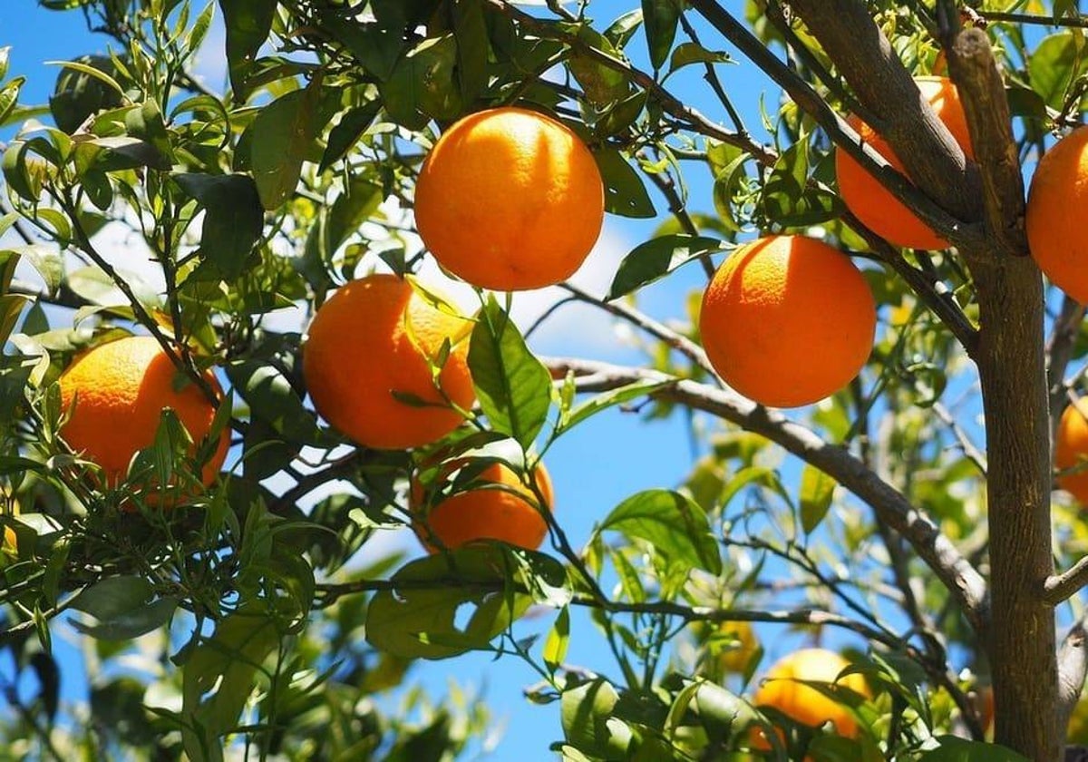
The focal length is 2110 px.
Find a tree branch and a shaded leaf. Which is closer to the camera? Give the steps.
Tree branch: pixel (815, 456), depth ≈ 99.8 cm
Shaded leaf: pixel (508, 376), depth ≈ 87.3 cm
Depths: 87.3 < 99.8
Closer: shaded leaf
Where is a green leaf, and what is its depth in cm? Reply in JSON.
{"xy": [442, 600], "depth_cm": 91.5}
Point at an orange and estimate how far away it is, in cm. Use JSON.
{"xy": [510, 200], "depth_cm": 77.2}
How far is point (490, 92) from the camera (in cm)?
82.5
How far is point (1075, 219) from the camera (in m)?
0.739
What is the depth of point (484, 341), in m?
0.870
